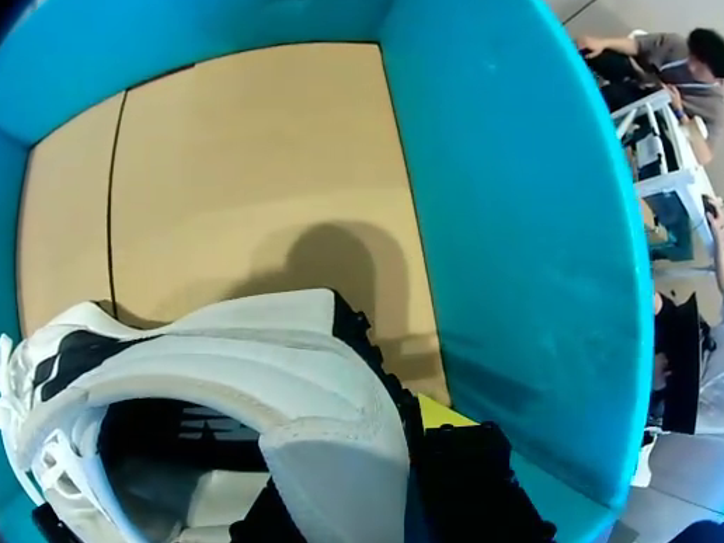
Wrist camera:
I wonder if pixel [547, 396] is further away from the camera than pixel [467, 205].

no

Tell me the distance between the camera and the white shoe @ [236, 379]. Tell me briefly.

Roughly 6.8 centimeters from the viewpoint.

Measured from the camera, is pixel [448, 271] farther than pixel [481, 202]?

yes

